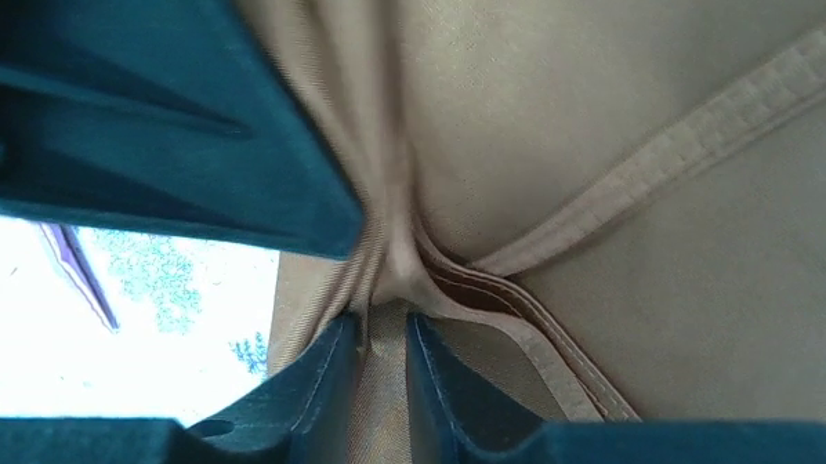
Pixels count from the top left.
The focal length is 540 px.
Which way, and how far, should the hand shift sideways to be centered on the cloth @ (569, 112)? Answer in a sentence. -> Centering the tool tip on the cloth calls for a sideways translation of 4.0 cm right.
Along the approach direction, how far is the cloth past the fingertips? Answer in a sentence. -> Along where the gripper points, the separation between its tips and the cloth is 1.5 cm.
